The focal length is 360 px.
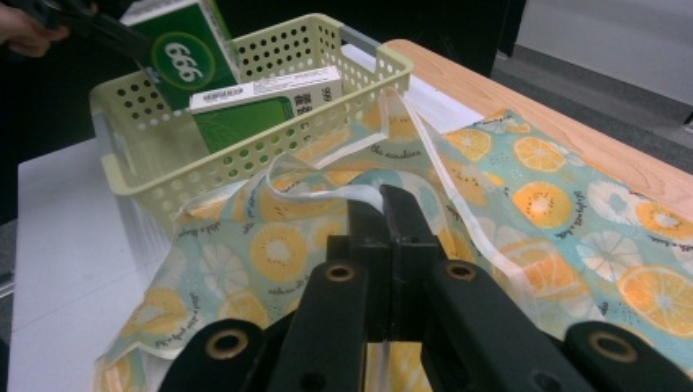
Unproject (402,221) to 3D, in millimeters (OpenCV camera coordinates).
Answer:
(14, 7, 90)

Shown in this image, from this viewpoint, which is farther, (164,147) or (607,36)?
(607,36)

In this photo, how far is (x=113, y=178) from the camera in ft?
0.928

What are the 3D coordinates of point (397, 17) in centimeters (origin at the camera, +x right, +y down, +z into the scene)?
(18.7, -64.0, 126.8)

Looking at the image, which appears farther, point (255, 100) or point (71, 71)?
point (71, 71)

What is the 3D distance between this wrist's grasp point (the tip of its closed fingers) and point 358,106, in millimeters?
251

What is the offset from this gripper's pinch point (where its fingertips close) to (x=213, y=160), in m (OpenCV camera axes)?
(-0.118, -0.035, 0.180)

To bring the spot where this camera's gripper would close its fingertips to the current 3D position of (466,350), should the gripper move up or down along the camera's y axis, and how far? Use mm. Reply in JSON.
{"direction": "down", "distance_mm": 18}

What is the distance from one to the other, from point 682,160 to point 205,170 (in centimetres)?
149.9

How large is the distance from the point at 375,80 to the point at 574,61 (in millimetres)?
1478

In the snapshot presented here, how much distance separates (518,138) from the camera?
38.3 cm

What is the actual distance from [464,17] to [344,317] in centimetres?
149.6

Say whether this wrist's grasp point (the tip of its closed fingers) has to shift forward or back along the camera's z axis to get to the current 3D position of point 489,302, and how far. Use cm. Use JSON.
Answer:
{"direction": "back", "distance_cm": 5.0}

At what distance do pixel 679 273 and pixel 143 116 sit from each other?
21.57 inches

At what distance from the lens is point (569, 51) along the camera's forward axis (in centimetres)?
148.4

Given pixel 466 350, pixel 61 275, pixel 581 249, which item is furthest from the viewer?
pixel 61 275

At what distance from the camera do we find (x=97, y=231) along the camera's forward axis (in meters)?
0.356

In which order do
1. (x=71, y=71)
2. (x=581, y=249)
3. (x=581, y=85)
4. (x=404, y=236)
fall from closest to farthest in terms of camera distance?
(x=404, y=236)
(x=581, y=249)
(x=71, y=71)
(x=581, y=85)

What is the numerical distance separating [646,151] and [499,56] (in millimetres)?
785

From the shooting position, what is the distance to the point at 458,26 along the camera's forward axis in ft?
4.427

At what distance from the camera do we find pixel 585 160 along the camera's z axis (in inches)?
14.91

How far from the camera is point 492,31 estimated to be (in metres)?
1.310

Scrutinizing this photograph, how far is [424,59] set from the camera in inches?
22.17

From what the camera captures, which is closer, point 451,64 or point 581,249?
point 581,249

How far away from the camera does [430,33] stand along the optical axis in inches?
55.23

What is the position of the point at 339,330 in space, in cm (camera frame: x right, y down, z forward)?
(-0.1, 2.1, 5.6)

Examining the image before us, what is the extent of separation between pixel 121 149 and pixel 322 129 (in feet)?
0.645
